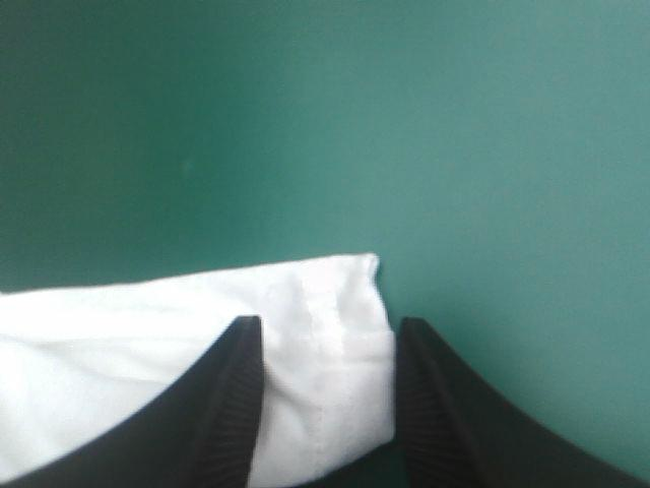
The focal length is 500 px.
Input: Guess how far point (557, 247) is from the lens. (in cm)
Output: 12.9 centimetres.
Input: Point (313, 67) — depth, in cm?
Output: 15.7 centimetres.
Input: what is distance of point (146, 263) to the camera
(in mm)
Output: 154 millimetres.
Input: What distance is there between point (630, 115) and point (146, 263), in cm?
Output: 14.2 centimetres.
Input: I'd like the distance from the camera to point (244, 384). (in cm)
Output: 9.8 centimetres.
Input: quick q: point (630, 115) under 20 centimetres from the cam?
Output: Yes.
